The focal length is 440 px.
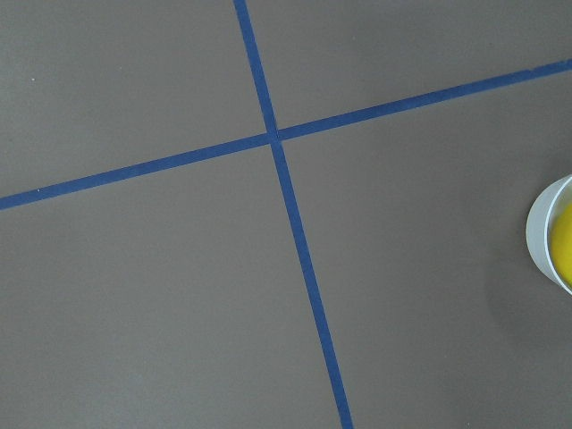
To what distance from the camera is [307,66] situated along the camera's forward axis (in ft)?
1.232

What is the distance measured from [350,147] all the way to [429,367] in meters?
0.203

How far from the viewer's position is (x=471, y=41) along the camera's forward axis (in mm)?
383

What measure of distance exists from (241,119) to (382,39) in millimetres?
140

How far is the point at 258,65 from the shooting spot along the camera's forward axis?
374 millimetres

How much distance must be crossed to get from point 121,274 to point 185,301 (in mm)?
58

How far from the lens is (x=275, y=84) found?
1.227ft

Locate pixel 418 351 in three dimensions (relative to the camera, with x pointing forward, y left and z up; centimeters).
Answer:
(38.0, -8.1, -12.0)

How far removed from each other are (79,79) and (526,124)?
0.386 m

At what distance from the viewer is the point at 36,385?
1.205 ft

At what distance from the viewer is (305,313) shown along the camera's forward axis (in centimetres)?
37.5

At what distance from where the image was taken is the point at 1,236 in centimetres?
36.5

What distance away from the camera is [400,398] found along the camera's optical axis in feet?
1.244

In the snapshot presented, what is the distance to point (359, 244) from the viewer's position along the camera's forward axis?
37.7 centimetres

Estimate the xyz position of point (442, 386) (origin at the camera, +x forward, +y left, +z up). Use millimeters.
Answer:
(381, -103, -151)

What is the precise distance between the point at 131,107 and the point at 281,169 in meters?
0.137

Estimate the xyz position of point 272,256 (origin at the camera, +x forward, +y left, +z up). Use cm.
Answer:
(37.4, 4.5, -3.6)

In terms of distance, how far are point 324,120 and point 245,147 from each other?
7.2 cm
